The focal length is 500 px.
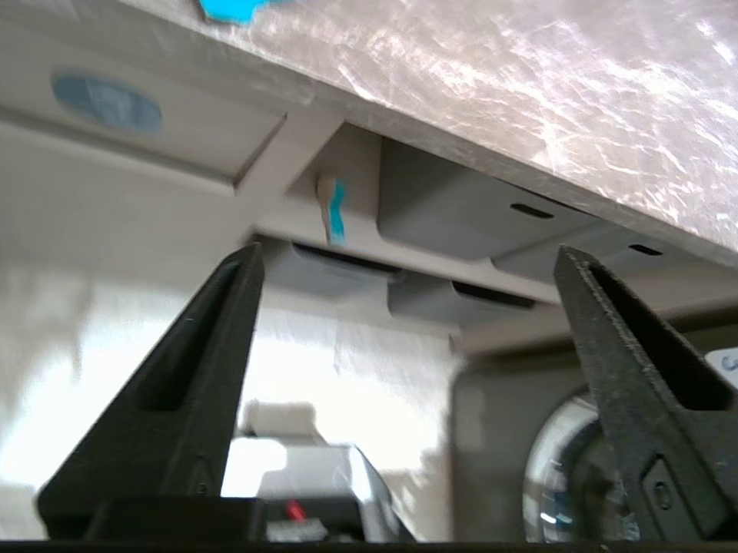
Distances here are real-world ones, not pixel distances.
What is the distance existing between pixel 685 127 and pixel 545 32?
255mm

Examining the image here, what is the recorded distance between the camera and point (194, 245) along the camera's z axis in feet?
2.72

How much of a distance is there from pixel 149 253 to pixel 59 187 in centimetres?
24.3

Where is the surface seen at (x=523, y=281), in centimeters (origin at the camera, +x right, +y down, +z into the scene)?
(32.1, 1.0, 105.1)

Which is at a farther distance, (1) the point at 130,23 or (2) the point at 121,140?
(2) the point at 121,140

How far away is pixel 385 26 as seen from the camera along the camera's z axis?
1.469 ft

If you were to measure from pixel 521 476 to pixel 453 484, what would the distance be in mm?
251

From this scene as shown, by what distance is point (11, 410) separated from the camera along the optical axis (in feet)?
3.12

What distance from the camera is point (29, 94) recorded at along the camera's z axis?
476 millimetres

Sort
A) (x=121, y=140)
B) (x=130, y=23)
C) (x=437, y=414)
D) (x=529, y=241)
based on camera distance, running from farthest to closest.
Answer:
(x=437, y=414)
(x=529, y=241)
(x=121, y=140)
(x=130, y=23)

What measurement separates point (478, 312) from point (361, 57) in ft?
2.94

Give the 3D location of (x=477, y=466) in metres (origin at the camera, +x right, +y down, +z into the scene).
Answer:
(0.274, 0.487, 1.284)

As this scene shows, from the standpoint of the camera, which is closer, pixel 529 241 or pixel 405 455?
pixel 529 241

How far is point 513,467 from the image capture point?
3.871 ft

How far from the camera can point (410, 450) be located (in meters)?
1.33

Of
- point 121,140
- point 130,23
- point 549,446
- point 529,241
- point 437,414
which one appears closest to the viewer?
point 130,23

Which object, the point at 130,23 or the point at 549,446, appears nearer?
the point at 130,23

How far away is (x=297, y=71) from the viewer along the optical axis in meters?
0.39

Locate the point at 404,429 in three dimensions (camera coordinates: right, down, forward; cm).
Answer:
(9.3, 40.8, 133.8)

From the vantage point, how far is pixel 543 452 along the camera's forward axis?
3.603ft

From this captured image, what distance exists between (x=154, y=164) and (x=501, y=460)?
1.03 m

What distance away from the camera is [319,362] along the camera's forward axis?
127.2 cm

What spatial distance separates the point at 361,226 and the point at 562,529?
2.514ft
